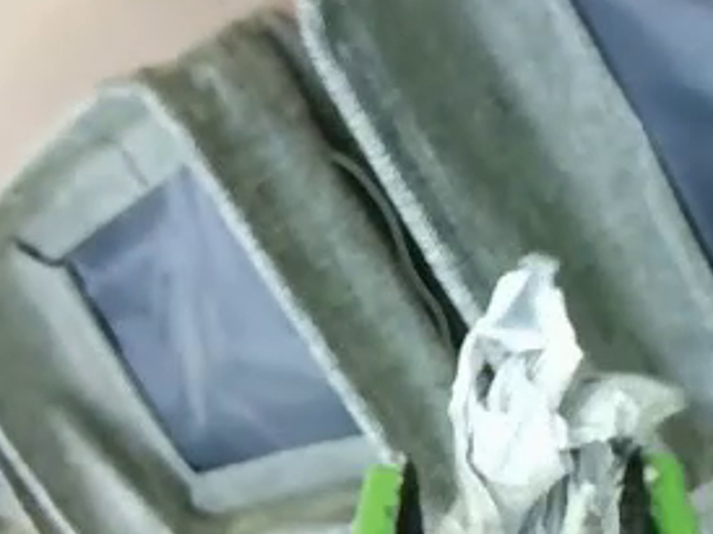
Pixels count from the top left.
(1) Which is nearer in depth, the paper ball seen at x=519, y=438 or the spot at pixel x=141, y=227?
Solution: The paper ball seen at x=519, y=438.
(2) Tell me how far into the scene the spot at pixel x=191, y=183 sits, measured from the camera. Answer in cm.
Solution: ~46.1 centimetres.
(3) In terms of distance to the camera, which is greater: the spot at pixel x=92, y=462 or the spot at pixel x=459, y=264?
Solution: The spot at pixel x=92, y=462.
